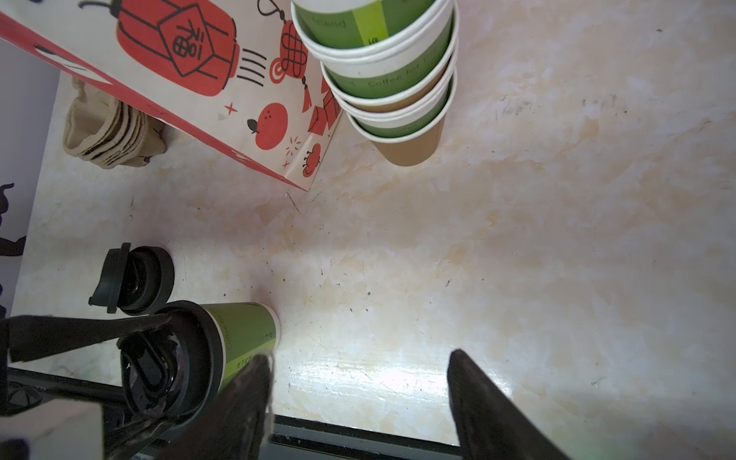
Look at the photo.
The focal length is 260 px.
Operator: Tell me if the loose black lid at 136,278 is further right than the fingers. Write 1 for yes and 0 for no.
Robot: 0
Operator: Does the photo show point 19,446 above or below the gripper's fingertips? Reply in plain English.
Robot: In the photo, point 19,446 is below the gripper's fingertips.
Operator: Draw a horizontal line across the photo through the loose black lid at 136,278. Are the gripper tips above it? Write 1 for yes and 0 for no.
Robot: 0.
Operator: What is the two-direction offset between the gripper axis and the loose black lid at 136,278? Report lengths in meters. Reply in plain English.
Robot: The sideways and vertical offset from the gripper's axis to the loose black lid at 136,278 is 0.293 metres left and 0.136 metres down.
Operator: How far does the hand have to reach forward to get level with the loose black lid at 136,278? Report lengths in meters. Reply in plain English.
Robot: Along the tool axis, the loose black lid at 136,278 sits beyond the tool tip by 0.216 metres.
